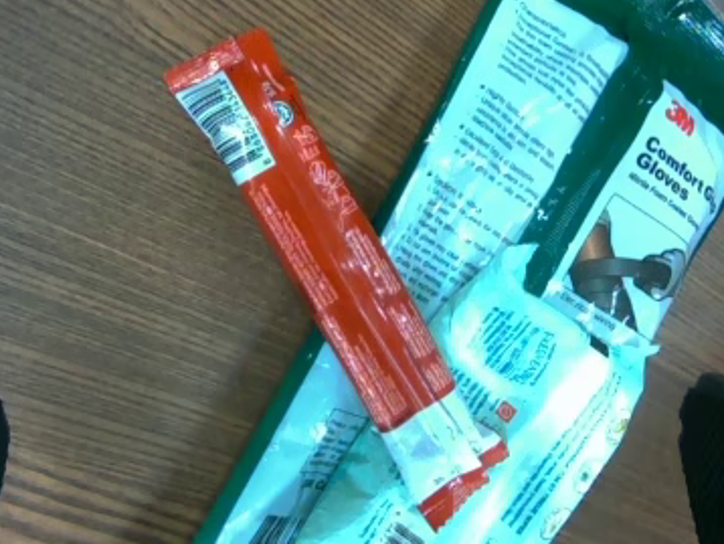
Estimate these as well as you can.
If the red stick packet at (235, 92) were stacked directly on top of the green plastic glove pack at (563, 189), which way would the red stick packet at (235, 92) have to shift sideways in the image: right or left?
right
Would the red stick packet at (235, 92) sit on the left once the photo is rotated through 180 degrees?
no
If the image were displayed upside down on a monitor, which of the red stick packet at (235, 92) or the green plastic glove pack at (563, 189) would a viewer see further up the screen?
the green plastic glove pack
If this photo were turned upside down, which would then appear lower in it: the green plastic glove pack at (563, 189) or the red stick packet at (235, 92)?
the red stick packet
